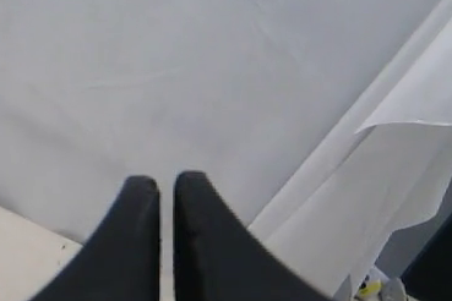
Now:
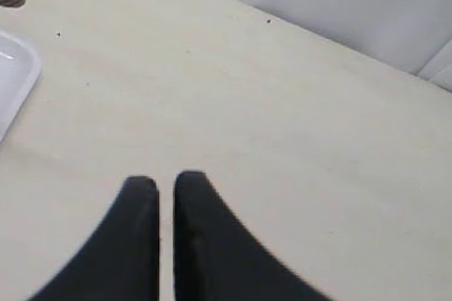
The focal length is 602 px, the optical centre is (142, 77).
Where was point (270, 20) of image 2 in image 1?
[64, 245]
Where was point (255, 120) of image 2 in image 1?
out of view
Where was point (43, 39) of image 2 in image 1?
out of view
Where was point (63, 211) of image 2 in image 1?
out of view
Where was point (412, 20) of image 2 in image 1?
hidden
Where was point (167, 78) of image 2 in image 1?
out of view
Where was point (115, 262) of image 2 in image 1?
on the gripper
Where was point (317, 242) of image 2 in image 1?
out of view
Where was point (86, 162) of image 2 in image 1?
out of view
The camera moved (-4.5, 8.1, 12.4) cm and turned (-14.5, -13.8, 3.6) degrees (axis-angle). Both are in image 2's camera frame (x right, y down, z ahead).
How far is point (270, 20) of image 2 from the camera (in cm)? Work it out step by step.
In image 1: (64, 245)
Lens distortion: small
Corrected for the turn = (64, 245) rotated by (14.5, 13.8, -3.6) degrees = (216, 88)
Shift in y = 88 - 20 = 68 px
Pixels from centre = 88 - 77 = 11 px
Depth = (focal length * move down - pixels from centre * move ahead) / shift = (602 * 8.1 - 11 * 12.4) / 68 = (4876.2 - 136.4) / 68 = 4739.8 / 68 = 69.7 cm
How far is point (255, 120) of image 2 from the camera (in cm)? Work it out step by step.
In image 1: out of view, so can't triangulate
Depth by eye ≈ 52.2 cm
